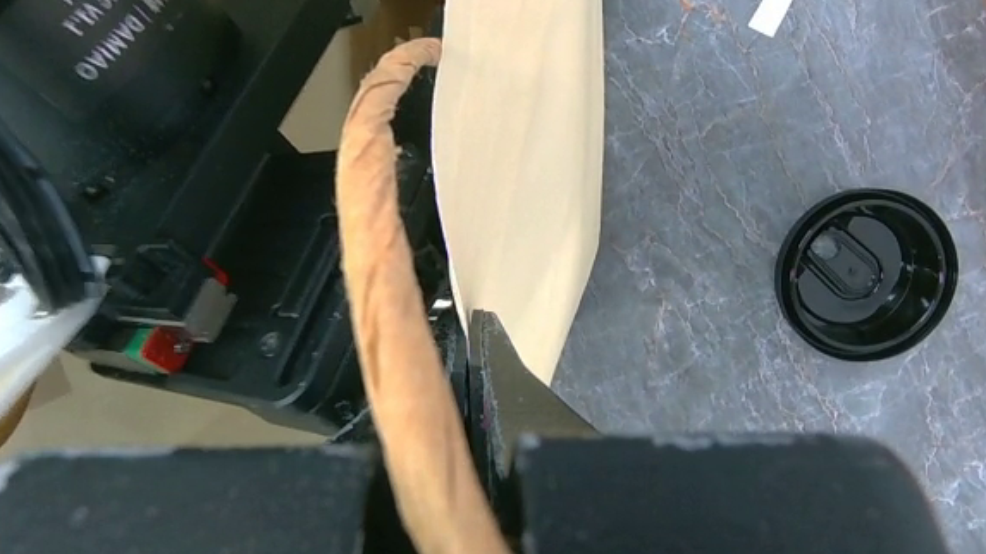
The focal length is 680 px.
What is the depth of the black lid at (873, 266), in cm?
33.2
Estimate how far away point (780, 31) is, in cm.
35.4
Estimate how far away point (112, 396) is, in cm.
40.1
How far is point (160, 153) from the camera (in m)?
0.13
